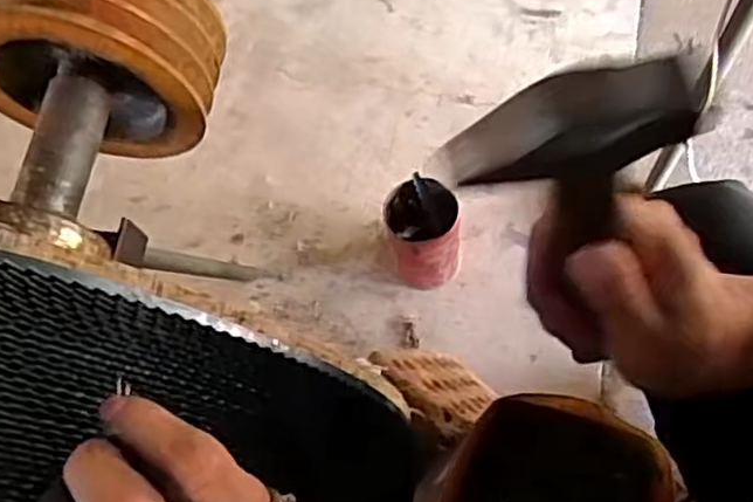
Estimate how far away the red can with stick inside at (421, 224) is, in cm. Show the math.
Opposite edges: (415, 173), (430, 290)
Physical size ≈ 14.0 cm
Size in the image = sqrt((430 - 415)^2 + (290 - 173)^2) = 118 px
Focal length ≈ 770 px
Depth = focal length * physical size / size in the image = 770 * 14.0 / 118 = 91.4 cm
